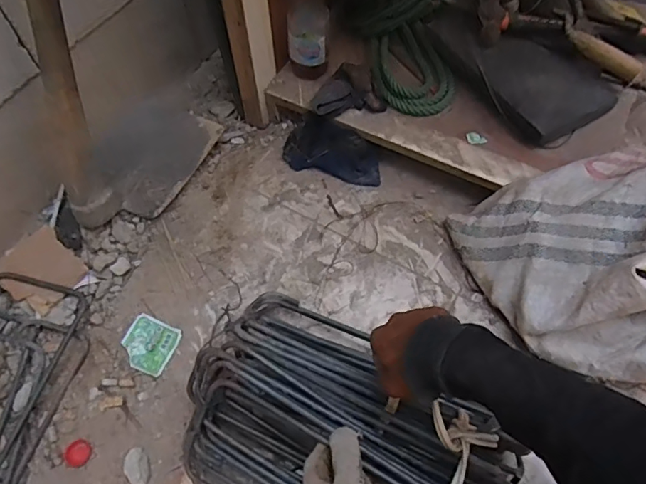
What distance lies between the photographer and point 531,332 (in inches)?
25.74

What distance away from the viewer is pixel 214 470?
578mm

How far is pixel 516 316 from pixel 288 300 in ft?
1.041

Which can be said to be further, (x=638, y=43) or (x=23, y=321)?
(x=638, y=43)

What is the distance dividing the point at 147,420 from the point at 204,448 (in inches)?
4.64

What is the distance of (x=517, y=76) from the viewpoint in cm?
79.5

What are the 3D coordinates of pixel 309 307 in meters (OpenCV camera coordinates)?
(-0.020, 0.097, 0.734)

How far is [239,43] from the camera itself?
2.471 ft

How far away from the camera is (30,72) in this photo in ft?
2.203

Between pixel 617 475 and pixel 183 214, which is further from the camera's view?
pixel 183 214

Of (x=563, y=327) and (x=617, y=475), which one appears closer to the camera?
(x=617, y=475)

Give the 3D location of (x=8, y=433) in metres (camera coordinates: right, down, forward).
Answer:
(-0.405, 0.246, 0.640)

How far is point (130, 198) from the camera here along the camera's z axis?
0.792 metres

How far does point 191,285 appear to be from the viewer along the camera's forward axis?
2.446ft

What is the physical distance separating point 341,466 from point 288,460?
0.142m

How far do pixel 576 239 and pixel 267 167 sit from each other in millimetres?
493

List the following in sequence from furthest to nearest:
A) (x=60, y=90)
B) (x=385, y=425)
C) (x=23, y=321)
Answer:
(x=23, y=321) > (x=60, y=90) > (x=385, y=425)

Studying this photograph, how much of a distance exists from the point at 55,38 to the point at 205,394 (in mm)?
447

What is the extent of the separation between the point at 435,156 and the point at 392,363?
1.368 ft

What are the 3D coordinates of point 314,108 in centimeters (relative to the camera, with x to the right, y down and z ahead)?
(-1.3, -20.9, 78.0)

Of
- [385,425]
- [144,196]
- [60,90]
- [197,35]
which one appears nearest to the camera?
[385,425]

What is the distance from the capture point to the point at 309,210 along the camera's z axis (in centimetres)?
81.5

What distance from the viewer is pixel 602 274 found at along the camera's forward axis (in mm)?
617
